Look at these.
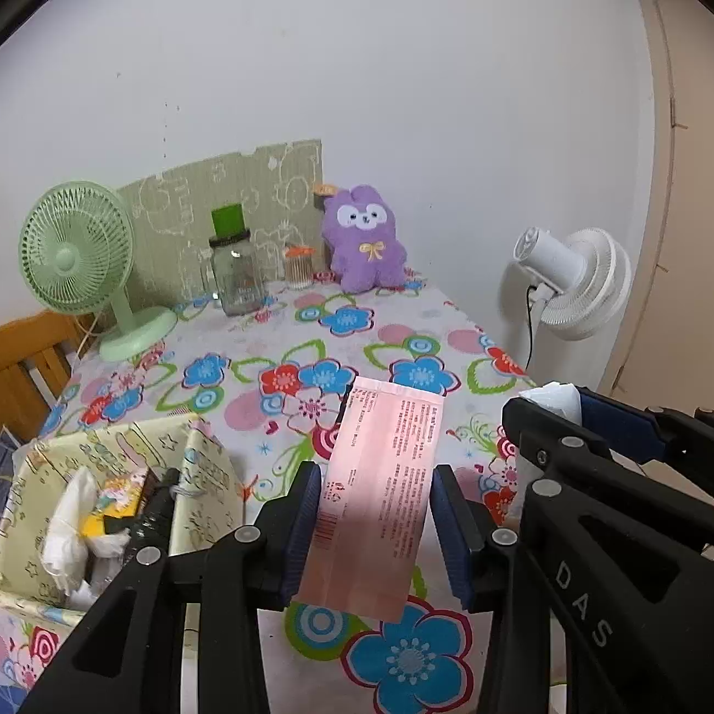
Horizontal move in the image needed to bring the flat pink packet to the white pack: right.
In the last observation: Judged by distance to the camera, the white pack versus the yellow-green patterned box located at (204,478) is closer.
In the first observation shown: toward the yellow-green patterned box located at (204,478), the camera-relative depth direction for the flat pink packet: farther
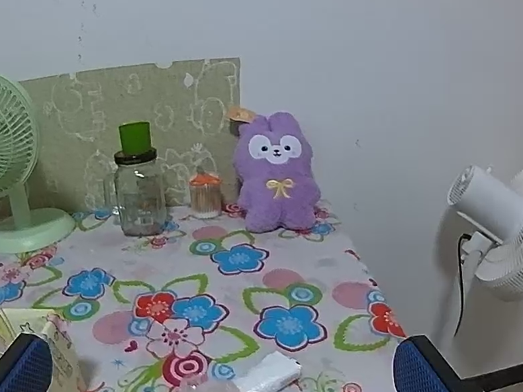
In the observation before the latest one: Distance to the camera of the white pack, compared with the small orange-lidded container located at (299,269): closer.
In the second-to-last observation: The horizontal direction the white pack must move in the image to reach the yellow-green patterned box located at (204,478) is left.
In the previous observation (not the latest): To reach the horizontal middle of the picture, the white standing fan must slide left.
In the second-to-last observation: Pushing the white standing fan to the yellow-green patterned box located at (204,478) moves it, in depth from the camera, closer
